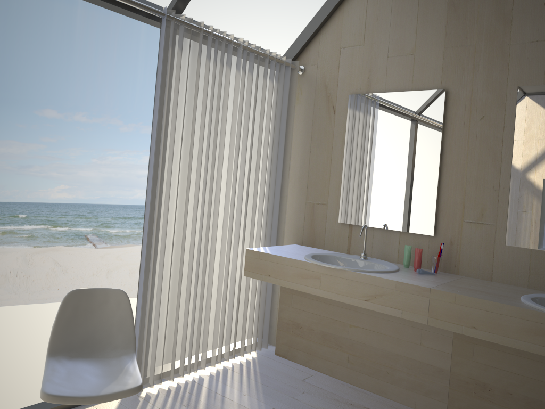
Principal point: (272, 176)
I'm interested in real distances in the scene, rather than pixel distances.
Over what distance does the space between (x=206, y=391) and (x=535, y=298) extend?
1792 mm

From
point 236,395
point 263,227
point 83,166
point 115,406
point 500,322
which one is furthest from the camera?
point 83,166

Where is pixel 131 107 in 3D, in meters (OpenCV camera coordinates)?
(-3.80, -1.85, 12.73)

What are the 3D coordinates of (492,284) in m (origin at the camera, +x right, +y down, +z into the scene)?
(1.17, 0.57, 2.50)

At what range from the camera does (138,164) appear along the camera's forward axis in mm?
12874

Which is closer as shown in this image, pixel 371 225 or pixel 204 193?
pixel 204 193

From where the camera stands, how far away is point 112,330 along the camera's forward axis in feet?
6.96

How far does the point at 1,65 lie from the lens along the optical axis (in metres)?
11.0

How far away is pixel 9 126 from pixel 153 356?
10.5m

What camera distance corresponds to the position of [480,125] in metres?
2.67

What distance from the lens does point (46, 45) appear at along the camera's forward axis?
11.6m

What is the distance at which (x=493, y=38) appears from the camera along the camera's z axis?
2.65 meters

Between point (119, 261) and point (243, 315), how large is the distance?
1042 cm

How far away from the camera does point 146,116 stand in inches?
510

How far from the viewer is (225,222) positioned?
2.95m

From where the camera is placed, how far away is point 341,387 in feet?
9.43

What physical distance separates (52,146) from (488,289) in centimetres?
1154

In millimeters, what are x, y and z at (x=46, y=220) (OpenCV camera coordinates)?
(-5625, 1108, 11729)

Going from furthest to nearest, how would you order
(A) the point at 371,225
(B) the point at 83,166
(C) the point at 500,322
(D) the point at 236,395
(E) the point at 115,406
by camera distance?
(B) the point at 83,166, (A) the point at 371,225, (D) the point at 236,395, (E) the point at 115,406, (C) the point at 500,322

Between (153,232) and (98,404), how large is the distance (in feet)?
3.00

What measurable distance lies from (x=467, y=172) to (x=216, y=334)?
1.80m

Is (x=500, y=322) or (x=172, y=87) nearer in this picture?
(x=500, y=322)
